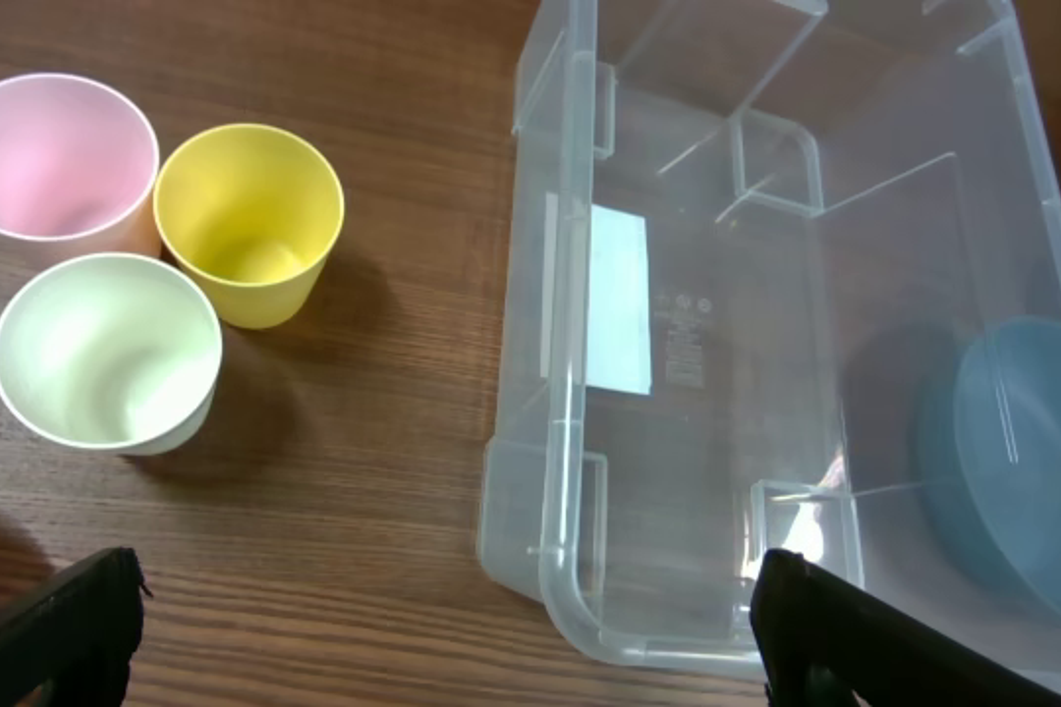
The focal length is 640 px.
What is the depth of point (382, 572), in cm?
31.4
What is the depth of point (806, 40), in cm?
39.9
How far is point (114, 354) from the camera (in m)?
0.298
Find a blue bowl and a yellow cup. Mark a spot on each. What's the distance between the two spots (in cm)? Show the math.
Blue bowl: at (997, 440), depth: about 32.6 cm
Yellow cup: at (246, 193), depth: about 31.2 cm
Gap across the image: about 40.2 cm
Depth gap = 32.6 - 31.2 = 1.4 cm
Total distance = sqrt(gap across the image^2 + depth gap^2) = sqrt(40.2^2 + 1.4^2) = 40.2 cm
